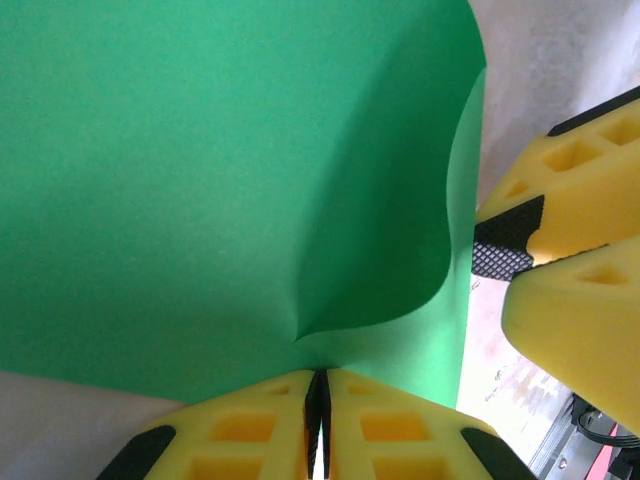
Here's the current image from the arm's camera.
camera to the point at 602,70 distance pls
(Unit: centimetres)
Answer:
14.9 cm
Tell me how far into the scene the point at 136,330 sits, measured from the camera. (Unit: centimetres)
Answer:
6.0 cm
What distance is the point at 340,416 from the camera at in centimetres?
Answer:
6.8 cm
need distance the point at 136,330 to the point at 340,416
(Unit: centimetres)
Answer:
3.7 cm
how far away is the point at 505,204 from the point at 366,48
(Unit: centimetres)
Answer:
4.7 cm
Is the point at 268,53 nearer the camera than the point at 505,204 is?
Answer:
yes
